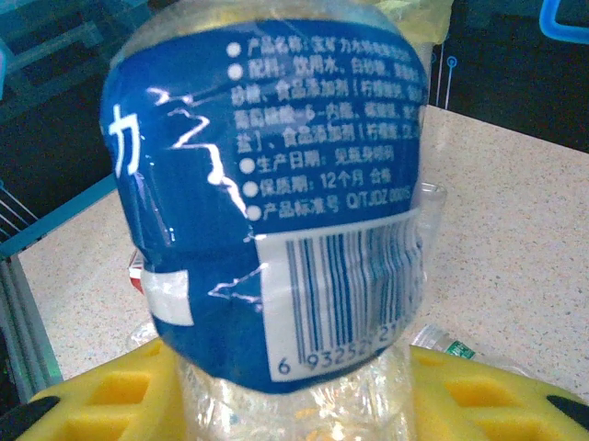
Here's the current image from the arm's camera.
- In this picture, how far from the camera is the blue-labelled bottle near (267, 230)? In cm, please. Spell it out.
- five centimetres
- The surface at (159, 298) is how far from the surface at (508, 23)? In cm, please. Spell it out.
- fifty-nine centimetres
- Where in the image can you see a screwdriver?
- not in view
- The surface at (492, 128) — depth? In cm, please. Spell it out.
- fifty-seven centimetres
